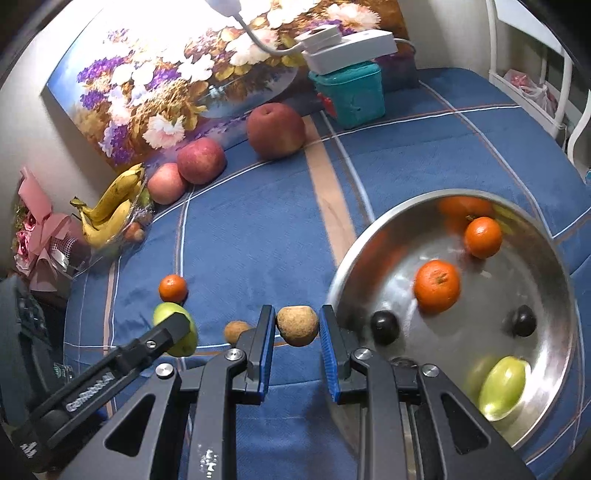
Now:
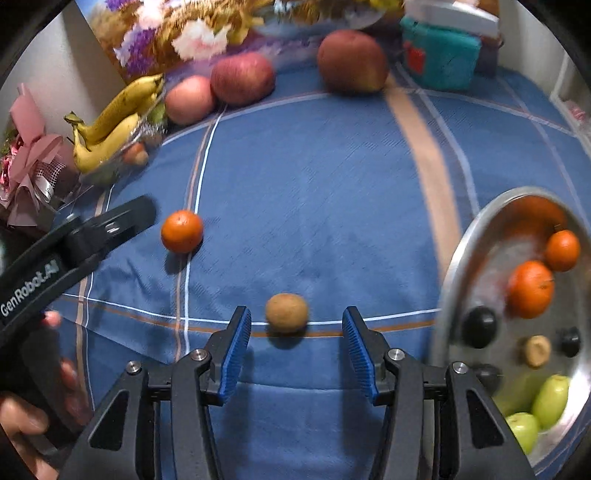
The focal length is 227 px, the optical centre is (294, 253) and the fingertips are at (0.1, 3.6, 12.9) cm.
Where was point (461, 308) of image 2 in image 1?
[365, 314]
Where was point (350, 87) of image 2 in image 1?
[274, 154]
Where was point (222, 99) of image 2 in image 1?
[190, 181]
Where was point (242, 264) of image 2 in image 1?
[213, 306]
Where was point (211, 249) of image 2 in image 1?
[194, 298]
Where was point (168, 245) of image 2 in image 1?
[164, 300]
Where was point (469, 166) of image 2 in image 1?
[367, 196]
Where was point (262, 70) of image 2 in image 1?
[212, 154]
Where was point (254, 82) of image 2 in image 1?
[207, 166]
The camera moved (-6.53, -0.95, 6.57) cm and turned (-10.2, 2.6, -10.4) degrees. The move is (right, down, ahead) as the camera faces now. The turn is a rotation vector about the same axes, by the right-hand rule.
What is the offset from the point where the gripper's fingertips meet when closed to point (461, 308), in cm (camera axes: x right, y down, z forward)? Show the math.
Match in image 1: (365, 314)
Lens distortion: too large to triangulate
Depth by eye ≈ 11.1 cm
Right of the camera ≈ 10.4 cm
Down from the camera ≈ 3.4 cm
From the fingertips = (right, down, depth) - fingertips = (10.4, 3.4, 11.1) - (0.1, 3.6, 12.9) = (10.3, -0.2, -1.8) cm
Between the fingers? no
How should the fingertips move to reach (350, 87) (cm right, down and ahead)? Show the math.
Match in image 1: (274, 154)
Lens distortion: too large to triangulate
Depth by eye ≈ 18.1 cm
Right of the camera ≈ 5.7 cm
Down from the camera ≈ -17.0 cm
From the fingertips = (right, down, depth) - fingertips = (5.7, -17.0, 18.1) - (0.1, 3.6, 12.9) = (5.6, -20.6, 5.2) cm
Between the fingers? no
